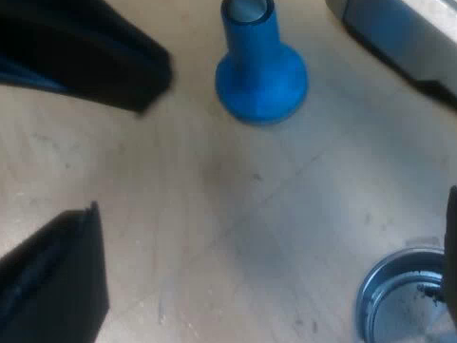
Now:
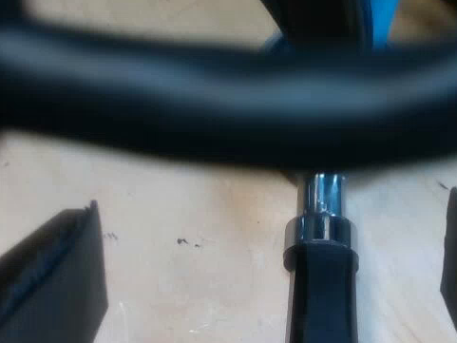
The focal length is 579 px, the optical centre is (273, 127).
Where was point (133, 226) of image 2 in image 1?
out of view
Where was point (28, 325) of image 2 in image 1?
on the gripper
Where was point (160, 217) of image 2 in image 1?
out of view
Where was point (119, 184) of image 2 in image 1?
out of view
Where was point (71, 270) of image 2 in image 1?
on the gripper
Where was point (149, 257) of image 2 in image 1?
out of view
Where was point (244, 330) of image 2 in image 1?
out of view
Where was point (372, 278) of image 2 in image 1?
out of view
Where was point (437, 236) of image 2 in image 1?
out of view
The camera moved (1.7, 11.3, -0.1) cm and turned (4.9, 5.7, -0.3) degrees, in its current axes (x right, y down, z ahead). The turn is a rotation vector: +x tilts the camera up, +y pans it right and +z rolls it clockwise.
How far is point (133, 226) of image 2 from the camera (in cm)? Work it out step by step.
In image 1: out of view, so can't triangulate
Depth ≈ 22.4 cm
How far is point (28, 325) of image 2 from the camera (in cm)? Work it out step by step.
In image 1: it moves with the camera, so can't triangulate
Depth ≈ 7.2 cm
